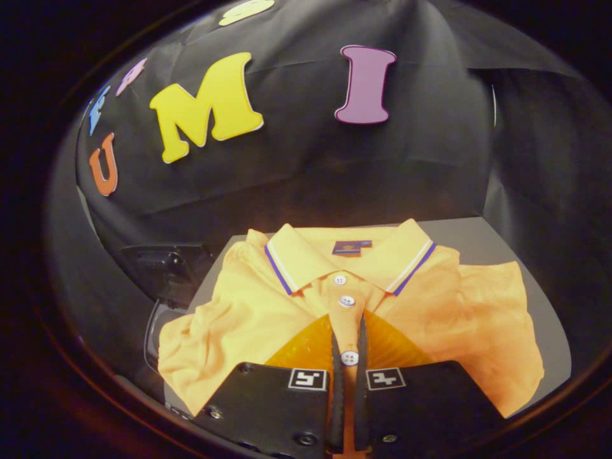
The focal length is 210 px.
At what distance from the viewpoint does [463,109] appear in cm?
30.6

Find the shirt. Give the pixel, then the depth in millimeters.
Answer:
(257, 319), 141 millimeters

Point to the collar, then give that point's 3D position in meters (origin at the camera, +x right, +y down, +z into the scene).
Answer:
[346,255], at (0.036, 0.026, 0.179)

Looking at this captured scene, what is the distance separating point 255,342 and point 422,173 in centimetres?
59.2

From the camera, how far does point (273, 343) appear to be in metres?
0.12

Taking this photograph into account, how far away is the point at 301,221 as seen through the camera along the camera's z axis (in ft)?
2.23

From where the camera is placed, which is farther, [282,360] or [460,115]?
[460,115]

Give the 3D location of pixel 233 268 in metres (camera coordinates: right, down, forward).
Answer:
(-0.074, 0.043, 0.191)

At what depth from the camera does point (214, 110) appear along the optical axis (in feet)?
1.38

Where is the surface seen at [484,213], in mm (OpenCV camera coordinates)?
(524, -58, 438)

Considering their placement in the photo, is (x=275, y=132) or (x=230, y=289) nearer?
(x=230, y=289)

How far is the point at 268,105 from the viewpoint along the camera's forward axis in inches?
16.91

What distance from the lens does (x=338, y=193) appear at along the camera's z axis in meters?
0.60

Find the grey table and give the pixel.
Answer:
[486, 245]

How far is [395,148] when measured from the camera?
1.610 ft

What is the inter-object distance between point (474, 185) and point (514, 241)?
0.715ft

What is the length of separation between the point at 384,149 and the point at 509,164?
352 mm

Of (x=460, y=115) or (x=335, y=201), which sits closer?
(x=460, y=115)

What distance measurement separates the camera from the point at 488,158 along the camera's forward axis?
347 mm

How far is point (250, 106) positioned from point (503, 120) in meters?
0.64
